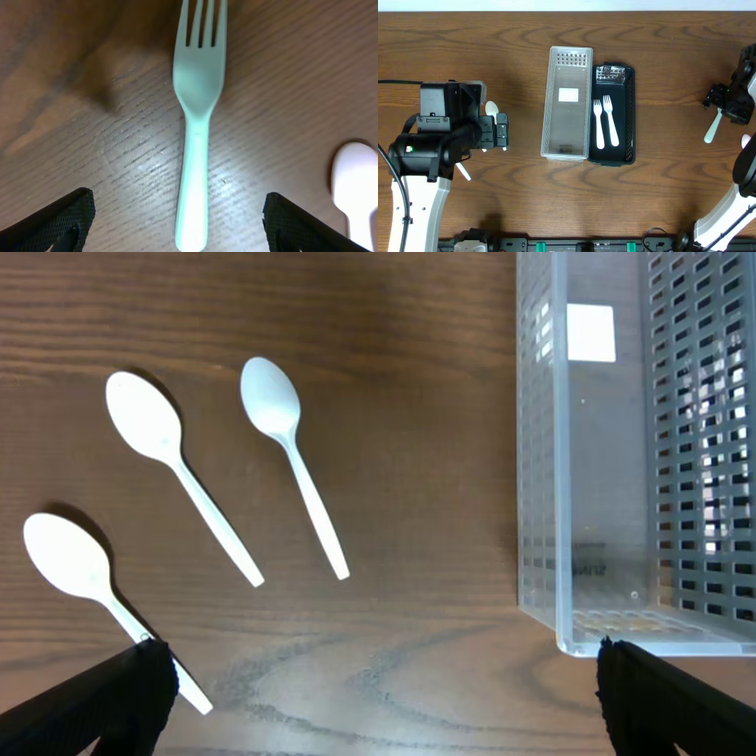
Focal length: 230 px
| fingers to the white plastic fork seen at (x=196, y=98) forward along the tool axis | 38 mm |
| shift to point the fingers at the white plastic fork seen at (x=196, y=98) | Right by 10 mm, then up by 36 mm |
